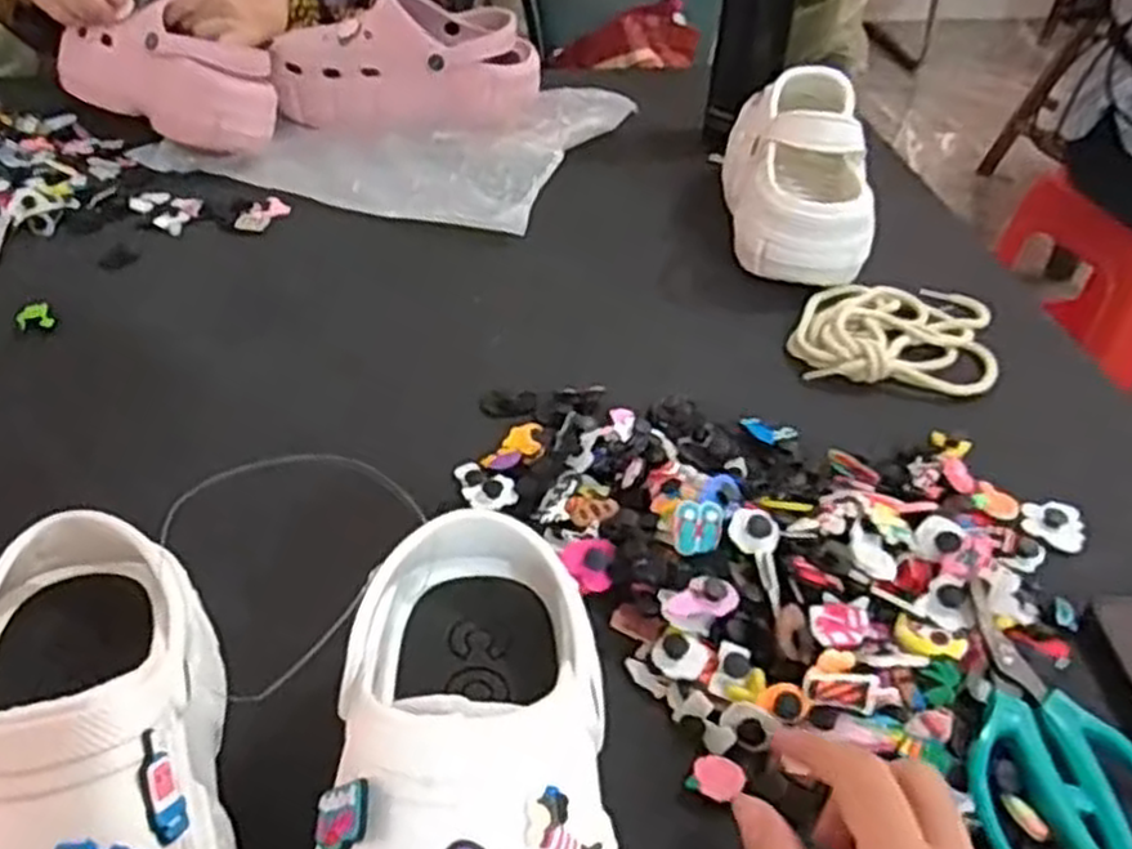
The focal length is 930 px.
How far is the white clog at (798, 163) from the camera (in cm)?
71.3
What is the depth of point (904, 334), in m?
0.62
